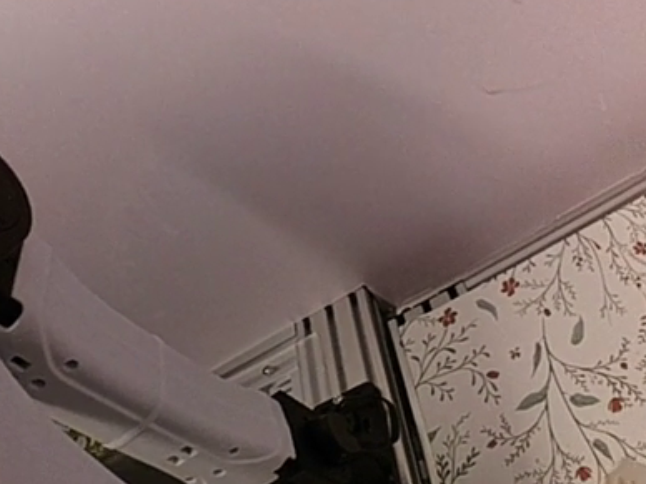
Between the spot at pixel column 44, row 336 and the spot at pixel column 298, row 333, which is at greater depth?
the spot at pixel column 298, row 333
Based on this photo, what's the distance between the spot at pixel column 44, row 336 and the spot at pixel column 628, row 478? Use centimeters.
36.3 centimeters
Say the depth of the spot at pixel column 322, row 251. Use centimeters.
56.7 centimeters
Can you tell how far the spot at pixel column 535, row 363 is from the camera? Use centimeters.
42.6 centimeters
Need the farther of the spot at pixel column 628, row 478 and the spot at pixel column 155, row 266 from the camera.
the spot at pixel column 155, row 266
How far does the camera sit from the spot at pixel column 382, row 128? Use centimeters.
48.6 centimeters
